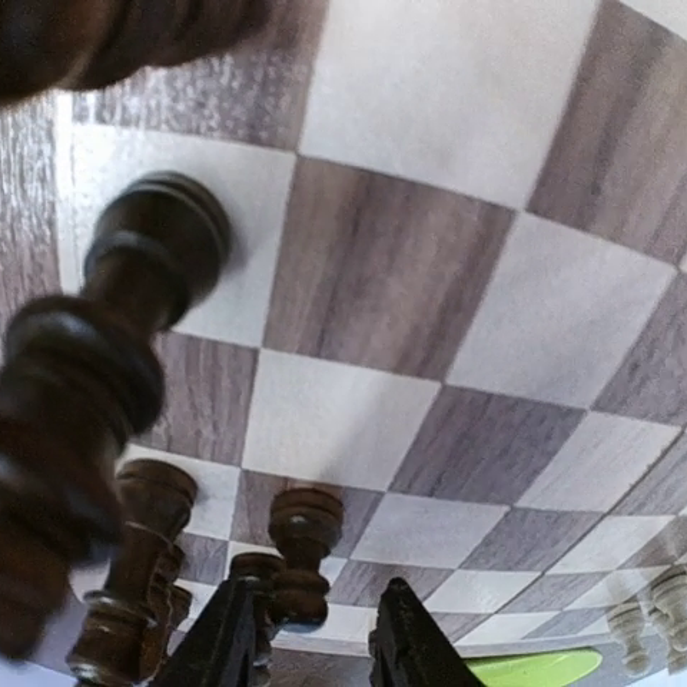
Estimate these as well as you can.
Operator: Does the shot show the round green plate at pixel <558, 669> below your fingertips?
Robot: Yes.
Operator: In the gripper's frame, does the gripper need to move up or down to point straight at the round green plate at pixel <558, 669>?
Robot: Go down.
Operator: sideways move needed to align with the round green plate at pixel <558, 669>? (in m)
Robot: My estimate is 0.168 m right.
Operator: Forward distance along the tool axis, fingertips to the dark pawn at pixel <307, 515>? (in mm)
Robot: Approximately 7 mm.
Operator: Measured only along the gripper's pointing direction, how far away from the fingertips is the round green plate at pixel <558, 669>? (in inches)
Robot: Roughly 2.9 in.
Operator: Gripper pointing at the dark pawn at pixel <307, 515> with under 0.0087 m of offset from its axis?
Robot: no
